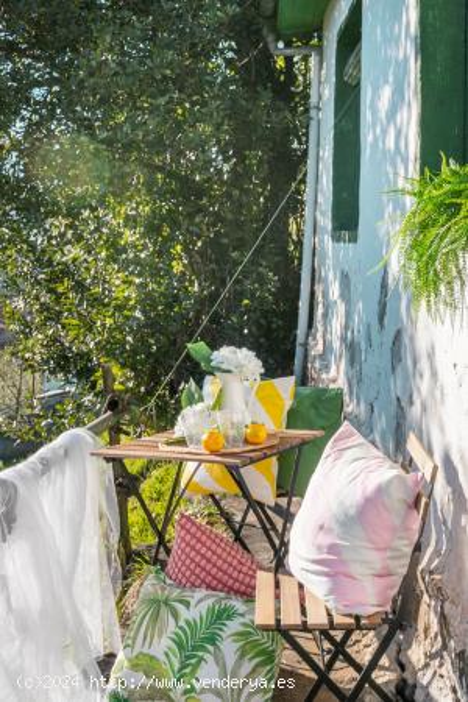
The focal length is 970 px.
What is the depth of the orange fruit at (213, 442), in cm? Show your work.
Endpoints: (213, 428), (213, 453)
Real size ≈ 9.8 cm
Apparent size = 453 - 428 = 25 px
Depth = focal length × real size / apparent size = 970 × 9.8 / 25 = 380.2 cm
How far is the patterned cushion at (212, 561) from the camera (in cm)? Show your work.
Endpoints: (170, 549), (257, 567)
Real size ≈ 31.1 cm
Apparent size = √((257 - 170)² + (567 - 549)²) = 89 px
Depth = focal length × real size / apparent size = 970 × 31.1 / 89 = 339.0 cm
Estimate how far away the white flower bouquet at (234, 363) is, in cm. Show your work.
Endpoints: (211, 355), (264, 370)
Real size ≈ 22.1 cm
Apparent size = √((264 - 211)² + (370 - 355)²) = 55 px
Depth = focal length × real size / apparent size = 970 × 22.1 / 55 = 389.8 cm
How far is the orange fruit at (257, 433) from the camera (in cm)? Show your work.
Endpoints: (244, 434), (268, 434)
Real size ≈ 9.4 cm
Apparent size = 268 - 244 = 24 px
Depth = focal length × real size / apparent size = 970 × 9.4 / 24 = 379.9 cm
